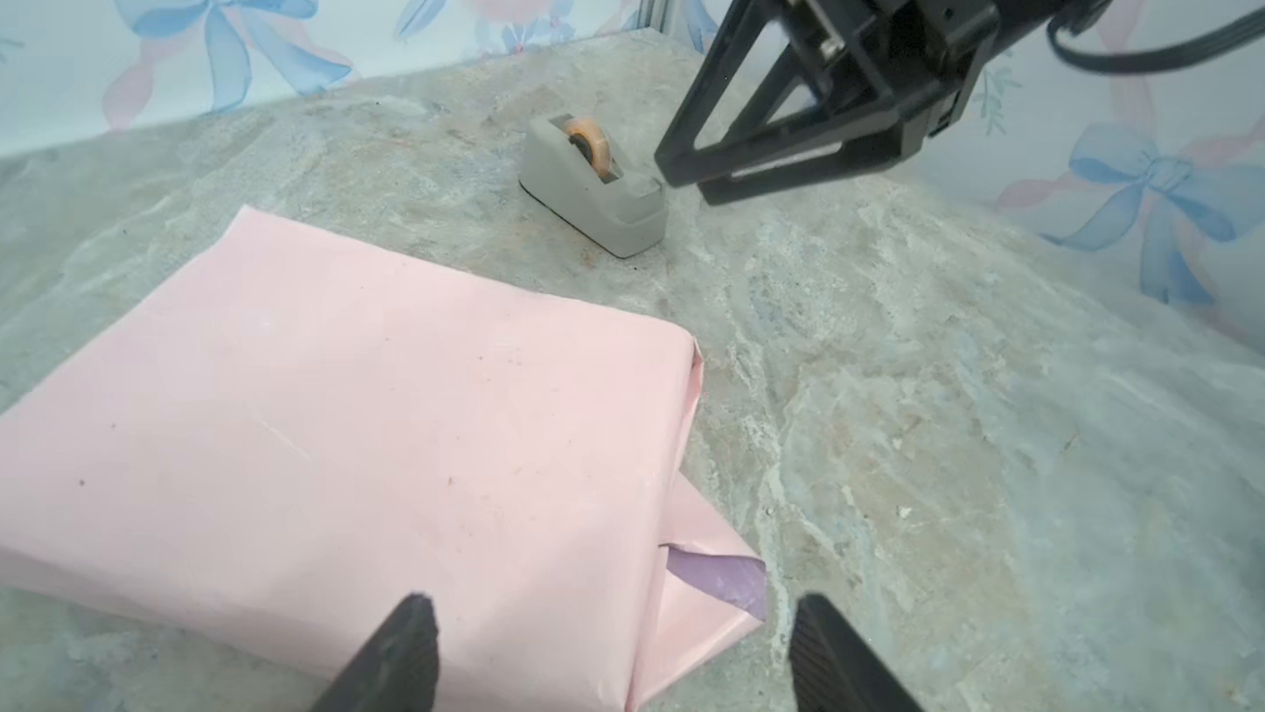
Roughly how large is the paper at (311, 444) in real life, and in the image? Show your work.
Actual size ~ 28.2 cm
Edge pixels: (61, 366), (764, 587)
Apparent size = sqrt((764 - 61)**2 + (587 - 366)**2) = 737 px
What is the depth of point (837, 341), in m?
0.397
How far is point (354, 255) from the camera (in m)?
0.258
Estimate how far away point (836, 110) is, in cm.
18.4
